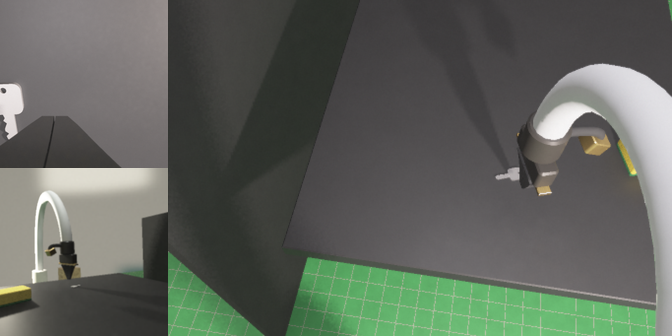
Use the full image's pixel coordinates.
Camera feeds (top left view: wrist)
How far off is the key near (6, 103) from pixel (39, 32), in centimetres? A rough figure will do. approximately 5 centimetres
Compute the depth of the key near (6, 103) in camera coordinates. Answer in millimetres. approximately 139 millimetres
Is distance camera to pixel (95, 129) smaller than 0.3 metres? yes
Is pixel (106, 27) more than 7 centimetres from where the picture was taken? yes
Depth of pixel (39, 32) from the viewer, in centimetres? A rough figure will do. approximately 13 centimetres
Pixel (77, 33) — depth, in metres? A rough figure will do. approximately 0.13 metres
